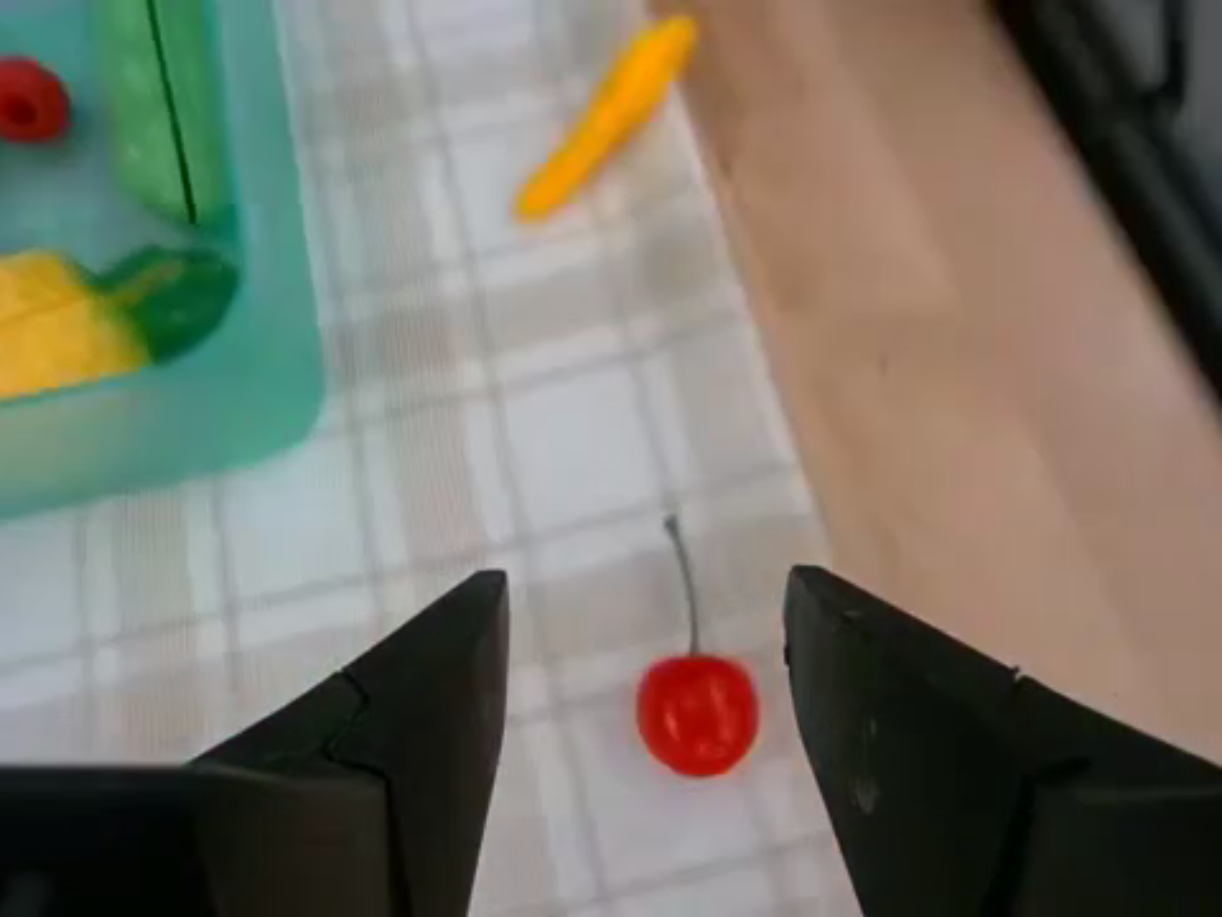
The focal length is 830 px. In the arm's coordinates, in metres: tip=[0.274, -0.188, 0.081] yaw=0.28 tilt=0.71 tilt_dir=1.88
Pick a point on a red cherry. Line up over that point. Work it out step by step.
Red cherry: pixel (696, 691)
Going straight down, the gripper lands at: (612, 679)
Offset right in the image ≈ 0.017 m
Offset up in the image ≈ -0.004 m
Image right, in the arm's axes = (cos(yaw), sin(yaw)) = (cos(0.28), sin(0.28)) = (0.961, 0.276)
Image up, in the arm's axes = (-sin(yaw), cos(yaw)) = (-0.276, 0.961)
Move = offset right × image right + offset up × image up = 0.017 × (0.961, 0.276) + (-0.004) × (-0.276, 0.961) = (0.017, 0.001) m
New position = tip + move = (0.274, -0.188) + (0.017, 0.001) = (0.291, -0.187) m
Distance to move = √(0.017² + 0.001²) = 0.017 m
Lined up before moving (within 0.02 m)? 0.017 < 0.02, so yes
